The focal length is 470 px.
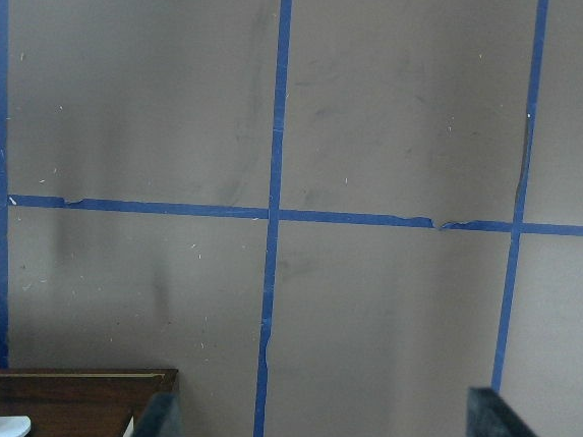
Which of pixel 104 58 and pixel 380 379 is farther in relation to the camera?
pixel 380 379

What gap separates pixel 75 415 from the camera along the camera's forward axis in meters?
0.367

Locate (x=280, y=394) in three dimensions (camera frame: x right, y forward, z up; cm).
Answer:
(-1.1, 46.1, -17.3)

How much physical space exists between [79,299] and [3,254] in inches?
3.10

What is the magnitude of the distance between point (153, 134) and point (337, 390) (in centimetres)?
30.1

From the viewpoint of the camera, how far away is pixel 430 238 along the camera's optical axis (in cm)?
45.6

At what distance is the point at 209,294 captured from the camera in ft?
1.455

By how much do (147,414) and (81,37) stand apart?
376 mm

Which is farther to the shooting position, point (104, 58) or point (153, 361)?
point (153, 361)

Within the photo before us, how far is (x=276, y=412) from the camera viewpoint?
463 millimetres

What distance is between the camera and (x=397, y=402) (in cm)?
47.3

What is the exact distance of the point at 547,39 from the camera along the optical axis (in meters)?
0.442

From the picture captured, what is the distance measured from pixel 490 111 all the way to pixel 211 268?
0.299 m

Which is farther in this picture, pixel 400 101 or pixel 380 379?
pixel 380 379

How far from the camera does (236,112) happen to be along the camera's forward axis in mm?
426

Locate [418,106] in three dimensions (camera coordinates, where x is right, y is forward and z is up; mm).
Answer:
(117, 439, 103)

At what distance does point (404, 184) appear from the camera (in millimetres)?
447

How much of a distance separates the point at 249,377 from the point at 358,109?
0.901ft

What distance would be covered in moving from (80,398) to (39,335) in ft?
0.277

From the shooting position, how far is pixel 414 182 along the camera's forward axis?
0.448 meters

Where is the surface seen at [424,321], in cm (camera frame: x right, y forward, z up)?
(13.1, 46.5, -10.1)
